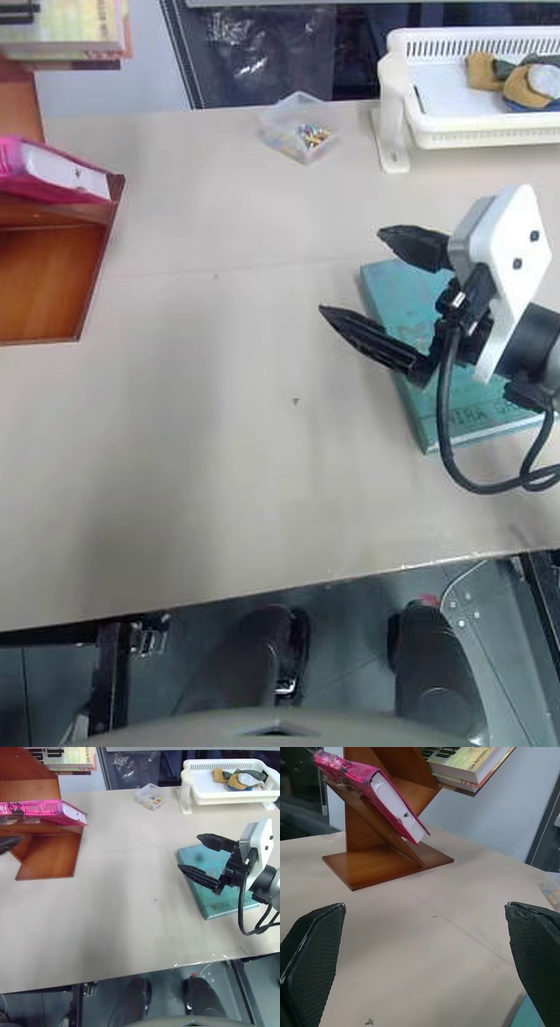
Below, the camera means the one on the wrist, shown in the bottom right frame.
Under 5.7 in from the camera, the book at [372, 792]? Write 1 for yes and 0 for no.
0
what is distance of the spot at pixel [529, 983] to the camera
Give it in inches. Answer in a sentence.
The distance from the camera to the spot at pixel [529, 983] is 3.3 in.
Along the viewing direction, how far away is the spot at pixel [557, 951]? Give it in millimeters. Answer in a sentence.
The camera sees the spot at pixel [557, 951] at a depth of 69 mm.
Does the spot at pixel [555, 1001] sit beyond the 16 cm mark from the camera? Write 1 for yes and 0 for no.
0
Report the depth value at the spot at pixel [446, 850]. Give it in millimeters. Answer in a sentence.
The camera sees the spot at pixel [446, 850] at a depth of 683 mm.
